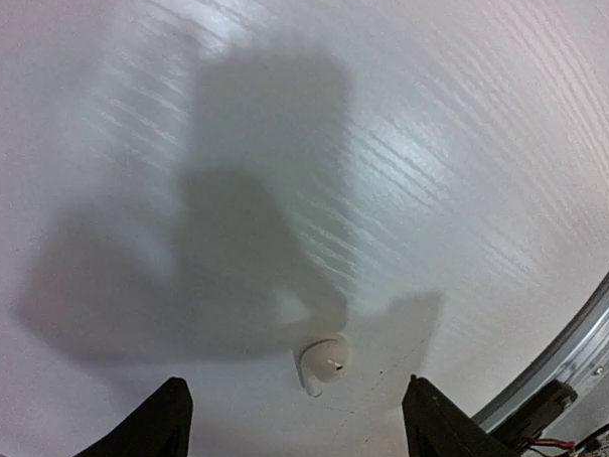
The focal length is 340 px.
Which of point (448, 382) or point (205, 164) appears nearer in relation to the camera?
point (205, 164)

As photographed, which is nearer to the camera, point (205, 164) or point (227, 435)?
point (205, 164)

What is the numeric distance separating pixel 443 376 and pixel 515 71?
137mm

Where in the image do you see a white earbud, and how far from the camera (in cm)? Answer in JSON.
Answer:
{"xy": [324, 358], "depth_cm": 11.7}

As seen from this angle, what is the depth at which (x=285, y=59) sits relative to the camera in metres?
0.077

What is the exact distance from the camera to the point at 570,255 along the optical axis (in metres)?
0.131

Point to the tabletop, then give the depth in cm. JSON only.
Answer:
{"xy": [460, 185], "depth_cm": 10.2}

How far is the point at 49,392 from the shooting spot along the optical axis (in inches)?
4.55

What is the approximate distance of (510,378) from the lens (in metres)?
0.170

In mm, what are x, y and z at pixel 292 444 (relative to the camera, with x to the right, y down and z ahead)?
(-6, 113, 155)

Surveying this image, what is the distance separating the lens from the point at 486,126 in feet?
0.310

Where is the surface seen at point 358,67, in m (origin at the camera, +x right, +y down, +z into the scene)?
(0.014, -0.041, 0.081)

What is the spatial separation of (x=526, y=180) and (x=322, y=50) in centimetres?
8.6

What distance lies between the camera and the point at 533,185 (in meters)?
0.108

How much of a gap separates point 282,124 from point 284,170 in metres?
0.013

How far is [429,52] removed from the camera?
82mm

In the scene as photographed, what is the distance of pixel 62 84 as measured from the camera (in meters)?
0.068

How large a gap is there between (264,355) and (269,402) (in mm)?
31
